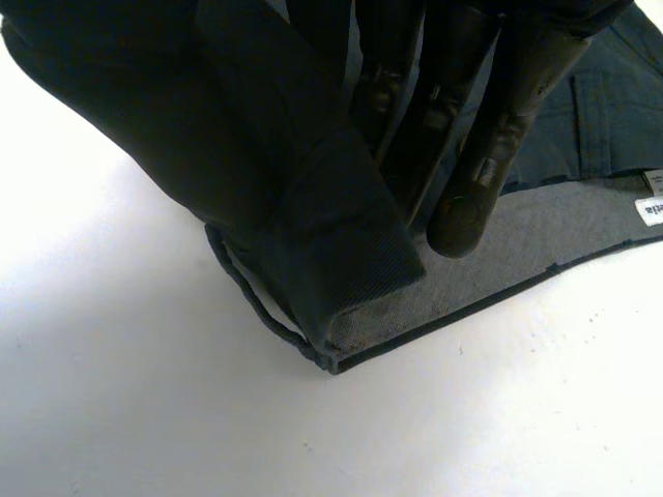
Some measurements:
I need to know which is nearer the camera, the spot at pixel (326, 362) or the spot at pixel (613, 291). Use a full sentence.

When the spot at pixel (326, 362) and the spot at pixel (613, 291) are compared by distance to the camera, the closer is the spot at pixel (326, 362).

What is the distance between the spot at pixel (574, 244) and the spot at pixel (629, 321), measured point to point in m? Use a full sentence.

Going straight from the spot at pixel (574, 244) to the spot at pixel (629, 321) covers 0.061 metres.

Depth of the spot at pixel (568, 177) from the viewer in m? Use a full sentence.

The distance from the camera to the spot at pixel (568, 177) comes out to 0.183 metres.

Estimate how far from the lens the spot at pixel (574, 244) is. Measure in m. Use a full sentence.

From the lens, the spot at pixel (574, 244) is about 0.172 metres away.

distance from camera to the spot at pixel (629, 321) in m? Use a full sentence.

From the viewpoint of this photo, the spot at pixel (629, 321) is 0.196 metres away.

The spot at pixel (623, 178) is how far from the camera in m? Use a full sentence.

The distance from the camera to the spot at pixel (623, 178) comes out to 0.190 metres.

